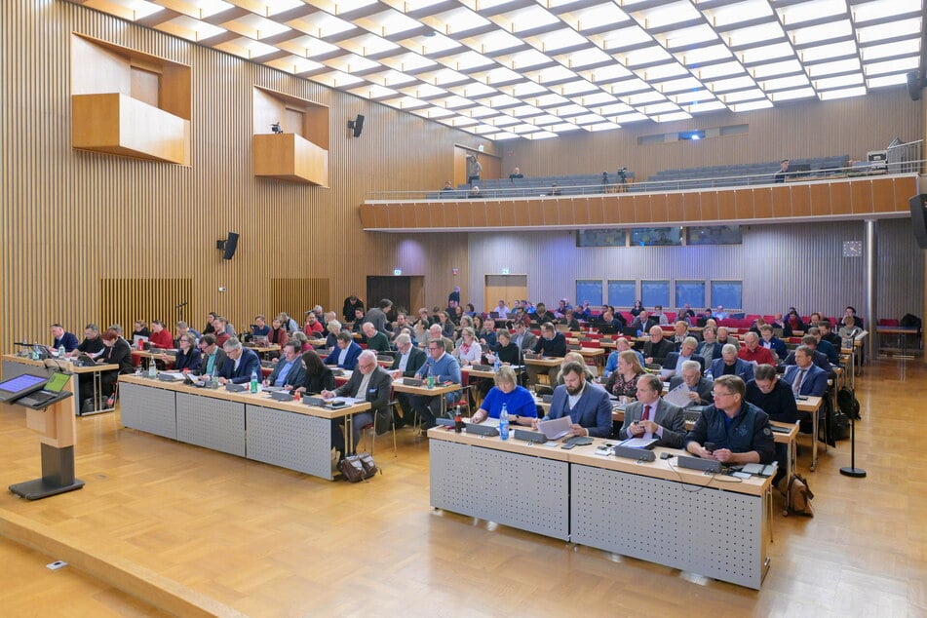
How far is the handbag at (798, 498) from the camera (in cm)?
546.1
